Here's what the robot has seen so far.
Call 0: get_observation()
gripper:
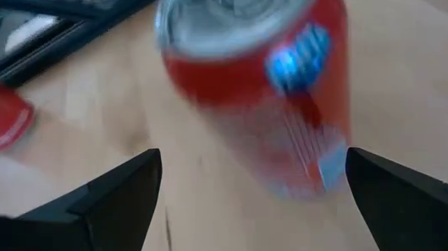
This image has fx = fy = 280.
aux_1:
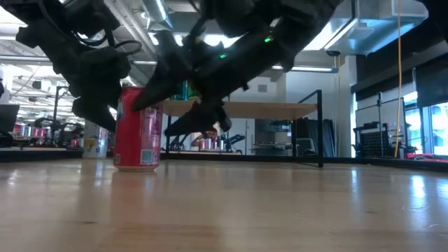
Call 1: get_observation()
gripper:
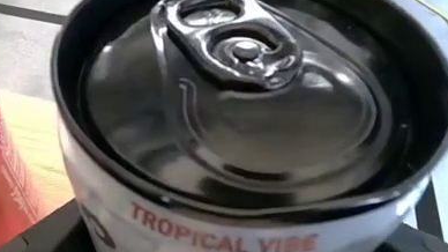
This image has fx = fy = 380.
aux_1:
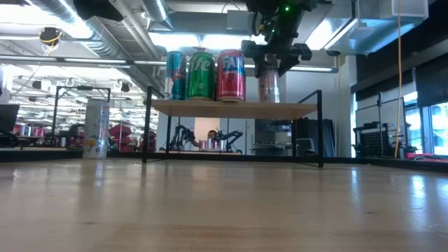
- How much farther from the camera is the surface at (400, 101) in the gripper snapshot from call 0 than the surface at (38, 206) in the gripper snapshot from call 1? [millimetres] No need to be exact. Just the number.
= 30
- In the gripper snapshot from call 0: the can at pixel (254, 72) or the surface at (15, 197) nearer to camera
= can at pixel (254, 72)
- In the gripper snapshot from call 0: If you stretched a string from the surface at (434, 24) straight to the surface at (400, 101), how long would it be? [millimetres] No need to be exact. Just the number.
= 67
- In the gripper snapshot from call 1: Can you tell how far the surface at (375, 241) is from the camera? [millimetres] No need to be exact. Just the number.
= 66
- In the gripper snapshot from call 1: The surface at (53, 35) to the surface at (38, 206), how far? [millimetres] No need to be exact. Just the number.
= 1719
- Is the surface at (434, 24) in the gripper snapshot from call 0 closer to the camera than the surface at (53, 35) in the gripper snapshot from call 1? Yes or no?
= Yes
